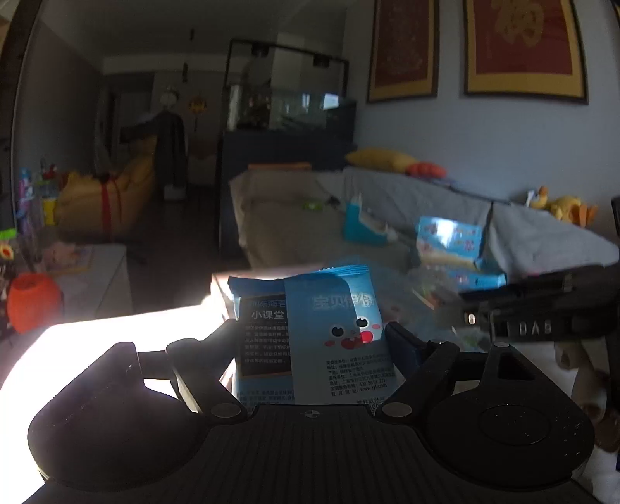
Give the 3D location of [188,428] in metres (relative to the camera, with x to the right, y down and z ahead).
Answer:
(-0.027, 0.038, 0.052)

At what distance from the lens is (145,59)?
3.539 metres

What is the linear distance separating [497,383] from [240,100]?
82.91 inches

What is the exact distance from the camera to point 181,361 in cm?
8.2

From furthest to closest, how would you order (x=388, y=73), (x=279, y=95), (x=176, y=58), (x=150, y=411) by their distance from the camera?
(x=176, y=58) > (x=279, y=95) > (x=388, y=73) > (x=150, y=411)

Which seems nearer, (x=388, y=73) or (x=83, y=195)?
(x=83, y=195)

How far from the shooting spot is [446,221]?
1046 mm

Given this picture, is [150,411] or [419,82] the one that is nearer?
[150,411]

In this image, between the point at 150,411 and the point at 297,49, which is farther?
the point at 297,49

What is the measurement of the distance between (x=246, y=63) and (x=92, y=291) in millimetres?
4924

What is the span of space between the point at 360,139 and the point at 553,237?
163.0cm

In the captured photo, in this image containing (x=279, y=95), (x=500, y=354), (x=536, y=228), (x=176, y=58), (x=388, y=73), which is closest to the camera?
(x=500, y=354)

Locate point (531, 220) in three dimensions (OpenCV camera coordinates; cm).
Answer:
(77.5, -12.8, 80.0)

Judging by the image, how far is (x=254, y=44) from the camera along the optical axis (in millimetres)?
1757

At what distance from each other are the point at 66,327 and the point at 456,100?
1780 millimetres

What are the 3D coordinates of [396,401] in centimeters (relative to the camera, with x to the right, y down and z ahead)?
(2.1, 3.7, 6.5)

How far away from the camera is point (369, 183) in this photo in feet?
5.362

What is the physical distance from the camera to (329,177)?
1.856 metres

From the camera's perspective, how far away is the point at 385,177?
1.524 metres

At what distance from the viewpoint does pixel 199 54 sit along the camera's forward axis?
3.850m

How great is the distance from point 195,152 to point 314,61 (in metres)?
1.539

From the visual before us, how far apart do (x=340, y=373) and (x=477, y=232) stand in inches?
43.58

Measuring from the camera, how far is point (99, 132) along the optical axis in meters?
3.777
